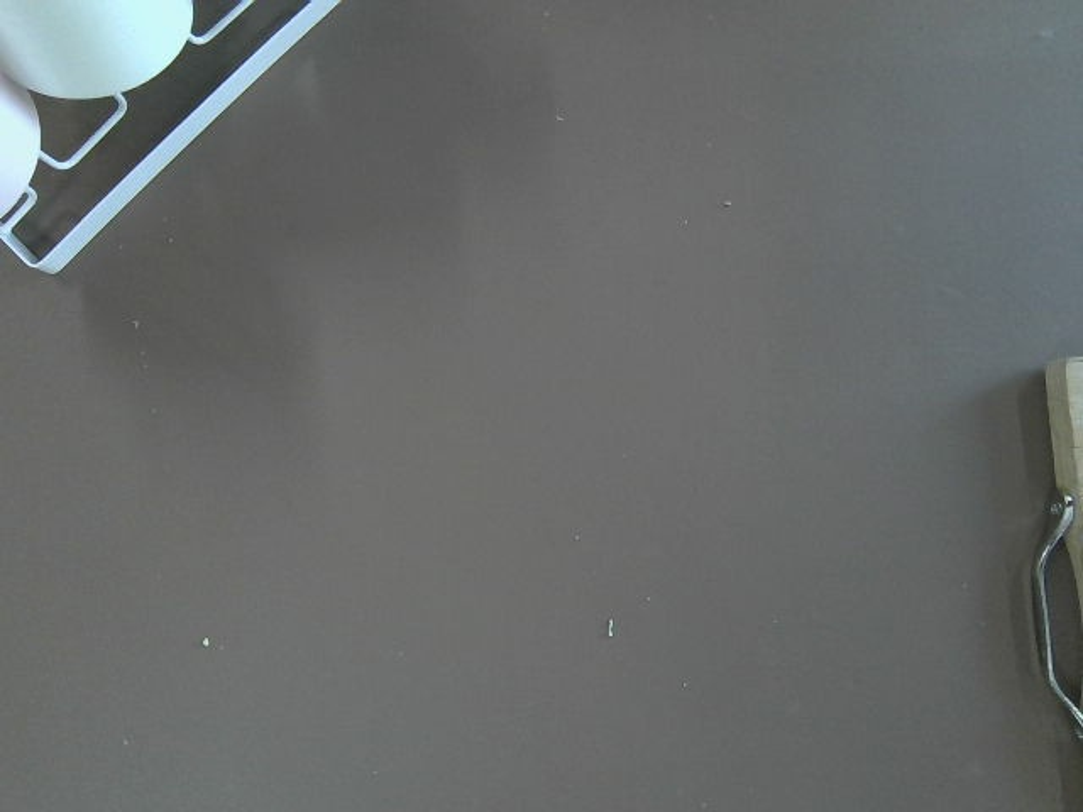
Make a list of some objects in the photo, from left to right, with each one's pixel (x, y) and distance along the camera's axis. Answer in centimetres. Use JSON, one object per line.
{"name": "white cup", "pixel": [19, 119], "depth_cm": 28.5}
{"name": "white dish rack", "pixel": [49, 256], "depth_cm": 36.7}
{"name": "white cup", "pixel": [76, 49], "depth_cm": 27.5}

